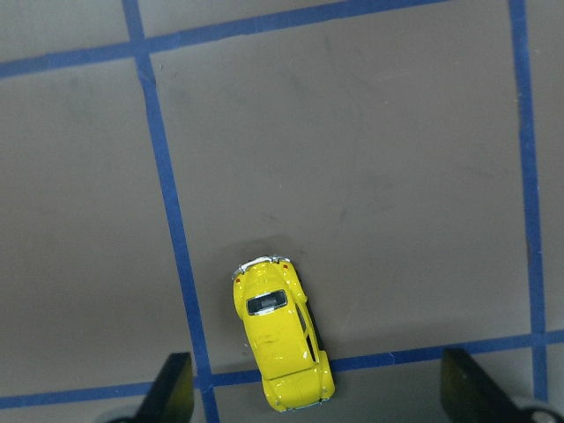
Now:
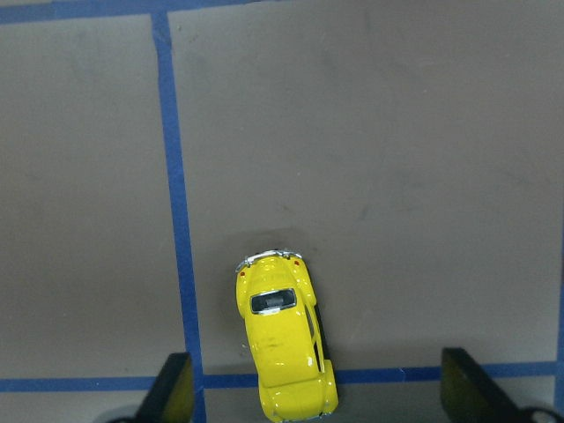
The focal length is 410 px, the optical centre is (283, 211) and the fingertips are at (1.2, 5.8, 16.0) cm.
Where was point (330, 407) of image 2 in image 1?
[327, 393]
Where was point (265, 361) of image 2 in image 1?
[264, 356]
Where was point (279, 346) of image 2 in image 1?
[275, 342]
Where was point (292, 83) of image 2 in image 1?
[266, 106]
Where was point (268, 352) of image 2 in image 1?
[266, 348]
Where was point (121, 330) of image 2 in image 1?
[134, 341]
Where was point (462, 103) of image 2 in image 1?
[420, 110]
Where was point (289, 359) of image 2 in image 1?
[285, 353]
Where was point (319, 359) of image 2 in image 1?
[313, 351]
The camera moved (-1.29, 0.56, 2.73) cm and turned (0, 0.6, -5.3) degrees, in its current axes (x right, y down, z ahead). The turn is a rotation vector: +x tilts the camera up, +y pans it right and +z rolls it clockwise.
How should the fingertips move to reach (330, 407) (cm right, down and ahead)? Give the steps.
In image 1: (327, 393)
Lens distortion: small
Without the rotation = (327, 393) rotated by (0, -0.6, 5.3) degrees = (306, 396)
Parallax in x = 306 − 330 = -24 px
Pixels from centre = 306 − 283 = 23 px
Depth = (focal length × move right − pixels from centre × move ahead) ÷ parallax = (410 × (-1.29) − 23 × 2.73) ÷ (-24) = (-528.9 − 62.79) ÷ (-24) = -591.69 ÷ (-24) = 24.7 cm
Right of the camera = (x − centre x) × depth ÷ focal length = (330 − 283) × 24.7 ÷ 410 = 2.8 cm
Down from the camera = (y − centre y) × depth ÷ focal length = (407 − 211) × 24.7 ÷ 410 = 11.8 cm
Offset = (right, down, depth) − fingertips = (2.8, 11.8, 24.7) − (1.2, 5.8, 16.0) = (1.6, 6.0, 8.7) cm
Between the fingers? no
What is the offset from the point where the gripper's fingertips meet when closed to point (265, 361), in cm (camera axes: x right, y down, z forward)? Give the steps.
In image 1: (264, 356)
Lens distortion: small
Without the rotation = (264, 356) rotated by (0, -0.6, 5.3) degrees = (246, 354)
Parallax in x = 246 − 265 = -19 px
Pixels from centre = 246 − 283 = -37 px
Depth = (focal length × move right − pixels from centre × move ahead) ÷ parallax = (410 × (-1.29) − (-37) × 2.73) ÷ (-19) = (-528.9 − (-101.01)) ÷ (-19) = -427.89 ÷ (-19) = 22.5 cm
Right of the camera = (x − centre x) × depth ÷ focal length = (265 − 283) × 22.5 ÷ 410 = -1.0 cm
Down from the camera = (y − centre y) × depth ÷ focal length = (361 − 211) × 22.5 ÷ 410 = 8.2 cm
Offset = (right, down, depth) − fingertips = (-1.0, 8.2, 22.5) − (1.2, 5.8, 16.0) = (-2.2, 2.4, 6.5) cm
Between the fingers? no
